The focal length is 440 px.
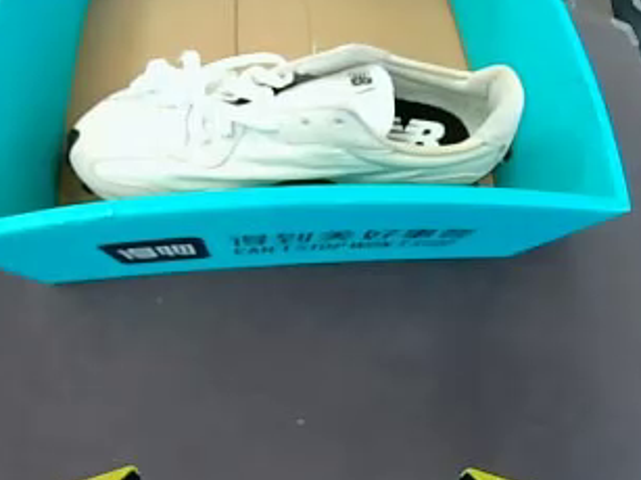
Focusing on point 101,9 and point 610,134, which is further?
point 101,9

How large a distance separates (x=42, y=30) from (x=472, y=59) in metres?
0.359

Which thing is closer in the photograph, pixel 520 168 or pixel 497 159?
pixel 497 159

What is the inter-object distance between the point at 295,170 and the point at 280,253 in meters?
0.054

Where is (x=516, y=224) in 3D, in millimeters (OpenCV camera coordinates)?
(111, -12, 233)

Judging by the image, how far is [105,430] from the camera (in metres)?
0.266

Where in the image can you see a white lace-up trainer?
[293, 117]

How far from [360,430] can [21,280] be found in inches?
11.13

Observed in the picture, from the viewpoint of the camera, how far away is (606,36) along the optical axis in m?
0.452

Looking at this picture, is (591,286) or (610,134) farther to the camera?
(591,286)

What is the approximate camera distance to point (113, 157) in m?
0.246

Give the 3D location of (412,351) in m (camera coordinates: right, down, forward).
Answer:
(0.068, 0.081, 0.312)

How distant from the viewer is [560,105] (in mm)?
261

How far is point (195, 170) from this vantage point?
246 mm

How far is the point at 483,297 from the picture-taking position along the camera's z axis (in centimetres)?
33.0

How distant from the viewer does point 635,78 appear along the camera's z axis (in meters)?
0.443

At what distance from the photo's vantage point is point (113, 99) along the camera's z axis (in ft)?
0.846

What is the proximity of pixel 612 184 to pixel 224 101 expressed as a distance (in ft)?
0.753
